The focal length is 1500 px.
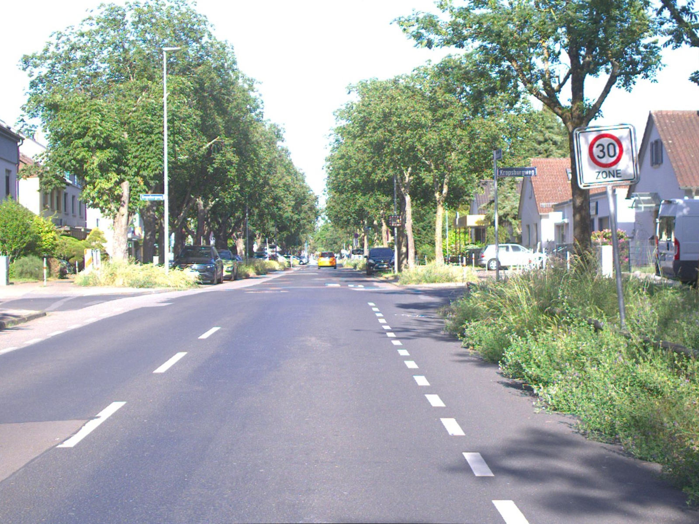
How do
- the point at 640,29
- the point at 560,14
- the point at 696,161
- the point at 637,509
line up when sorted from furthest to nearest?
the point at 696,161
the point at 640,29
the point at 560,14
the point at 637,509

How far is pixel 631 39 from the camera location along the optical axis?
2873cm

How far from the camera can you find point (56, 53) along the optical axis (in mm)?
60638

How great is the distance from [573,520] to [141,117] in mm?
49281

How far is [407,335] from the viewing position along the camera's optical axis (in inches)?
953

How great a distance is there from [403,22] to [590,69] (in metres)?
3.79

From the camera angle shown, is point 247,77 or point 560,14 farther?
point 247,77

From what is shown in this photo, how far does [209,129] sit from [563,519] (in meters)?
57.5

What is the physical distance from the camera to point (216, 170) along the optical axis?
72325 mm

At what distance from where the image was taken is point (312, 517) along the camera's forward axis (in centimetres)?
832

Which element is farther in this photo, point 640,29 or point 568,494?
point 640,29

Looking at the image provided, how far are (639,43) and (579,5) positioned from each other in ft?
5.36

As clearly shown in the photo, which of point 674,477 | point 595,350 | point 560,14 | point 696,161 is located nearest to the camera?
point 674,477

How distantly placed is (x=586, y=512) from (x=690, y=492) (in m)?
1.11

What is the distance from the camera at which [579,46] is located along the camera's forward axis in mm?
31100

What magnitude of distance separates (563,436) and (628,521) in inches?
136

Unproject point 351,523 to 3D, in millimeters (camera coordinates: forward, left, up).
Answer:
(8132, -10, -1411)

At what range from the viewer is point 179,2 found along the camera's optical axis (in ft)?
202

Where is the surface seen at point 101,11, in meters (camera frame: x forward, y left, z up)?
(63.39, 10.52, 10.57)

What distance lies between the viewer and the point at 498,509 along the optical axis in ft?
28.7

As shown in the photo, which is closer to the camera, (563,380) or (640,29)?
(563,380)

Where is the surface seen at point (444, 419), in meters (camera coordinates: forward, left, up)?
(12.88, -0.82, -1.35)

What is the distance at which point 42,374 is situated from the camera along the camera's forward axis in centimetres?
1752
